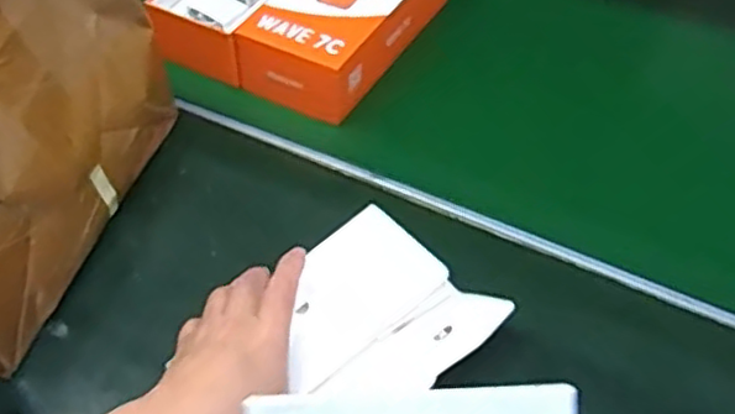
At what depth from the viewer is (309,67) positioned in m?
0.567

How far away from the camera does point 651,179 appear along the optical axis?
610 mm

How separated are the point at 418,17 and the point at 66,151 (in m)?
0.310

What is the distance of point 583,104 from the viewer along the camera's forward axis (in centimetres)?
64.8

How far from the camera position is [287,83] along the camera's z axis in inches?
22.83

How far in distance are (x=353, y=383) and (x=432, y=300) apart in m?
0.070

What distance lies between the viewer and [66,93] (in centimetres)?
47.3

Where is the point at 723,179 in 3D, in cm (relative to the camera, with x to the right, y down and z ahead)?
(24.6, -1.8, 60.4)

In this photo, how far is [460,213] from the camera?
54.8 centimetres

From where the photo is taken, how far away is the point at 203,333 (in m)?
0.425

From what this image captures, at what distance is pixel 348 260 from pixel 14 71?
235 mm

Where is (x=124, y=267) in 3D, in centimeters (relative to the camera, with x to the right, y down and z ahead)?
(-16.9, 4.2, 51.7)

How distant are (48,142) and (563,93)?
401mm

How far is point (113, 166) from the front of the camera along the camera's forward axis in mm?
508

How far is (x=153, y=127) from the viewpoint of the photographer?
1.837 ft

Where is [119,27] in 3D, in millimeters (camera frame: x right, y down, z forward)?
(-168, -120, 506)
